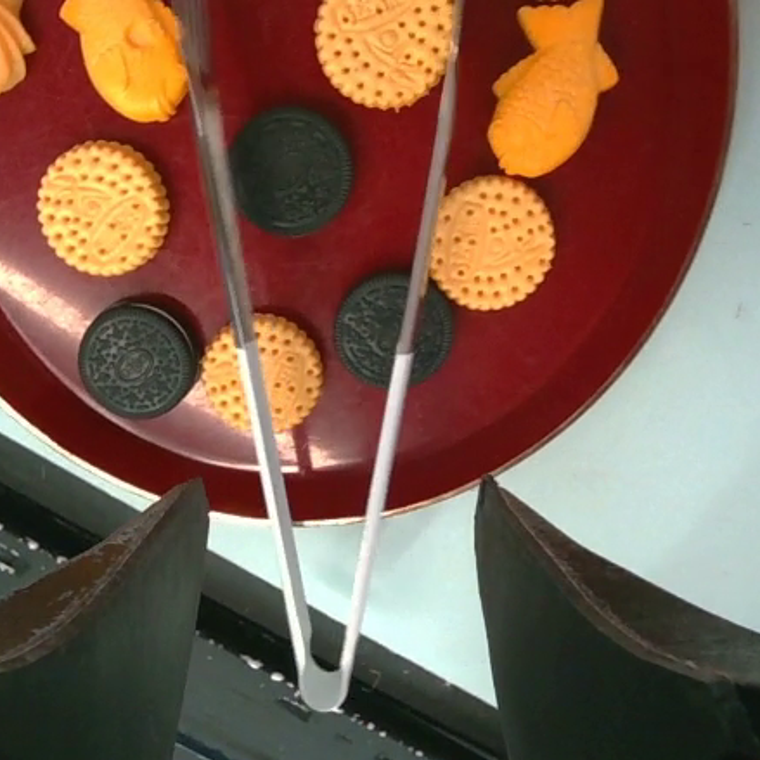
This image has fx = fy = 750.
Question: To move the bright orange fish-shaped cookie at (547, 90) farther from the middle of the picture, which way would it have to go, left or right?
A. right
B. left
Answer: A

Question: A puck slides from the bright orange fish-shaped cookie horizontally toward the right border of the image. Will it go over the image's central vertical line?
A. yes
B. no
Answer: B

